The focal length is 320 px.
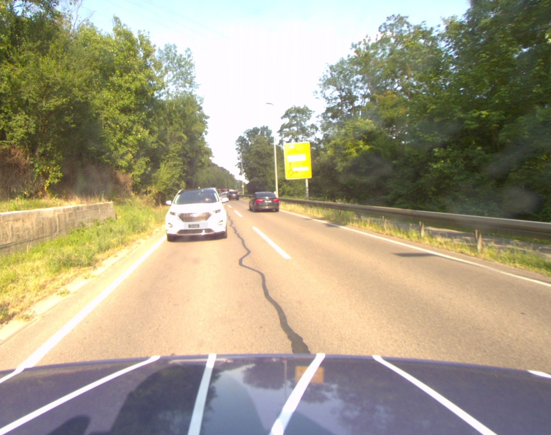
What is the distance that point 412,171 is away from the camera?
53.4 feet

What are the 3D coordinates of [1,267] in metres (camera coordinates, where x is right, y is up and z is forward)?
(-5.87, -1.10, 5.93)

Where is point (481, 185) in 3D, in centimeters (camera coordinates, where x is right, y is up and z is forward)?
(698, 118, 1288)

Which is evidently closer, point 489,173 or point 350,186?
point 489,173

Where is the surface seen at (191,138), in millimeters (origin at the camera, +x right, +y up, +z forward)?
(-10110, 9284, 36183)

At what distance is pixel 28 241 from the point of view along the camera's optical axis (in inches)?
279

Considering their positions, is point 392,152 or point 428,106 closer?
point 428,106

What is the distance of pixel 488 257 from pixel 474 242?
9.81 feet

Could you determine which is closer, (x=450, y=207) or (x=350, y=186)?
(x=450, y=207)

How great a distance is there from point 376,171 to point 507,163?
374 inches

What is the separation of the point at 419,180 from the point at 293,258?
40.9 feet

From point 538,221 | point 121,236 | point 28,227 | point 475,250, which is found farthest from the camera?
point 538,221

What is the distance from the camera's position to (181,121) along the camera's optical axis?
30758 mm

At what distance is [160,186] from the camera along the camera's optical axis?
1010 inches

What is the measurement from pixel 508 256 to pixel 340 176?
52.9 feet

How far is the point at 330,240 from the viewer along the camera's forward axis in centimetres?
1046

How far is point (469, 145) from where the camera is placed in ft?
46.0

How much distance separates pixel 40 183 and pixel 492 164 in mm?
16275

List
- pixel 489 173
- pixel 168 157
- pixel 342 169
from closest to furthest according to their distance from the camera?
pixel 489 173
pixel 342 169
pixel 168 157

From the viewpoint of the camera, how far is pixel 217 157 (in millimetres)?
53885

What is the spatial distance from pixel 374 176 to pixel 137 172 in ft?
53.7

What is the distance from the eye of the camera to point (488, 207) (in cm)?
1270

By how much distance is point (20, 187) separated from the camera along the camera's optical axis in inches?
374
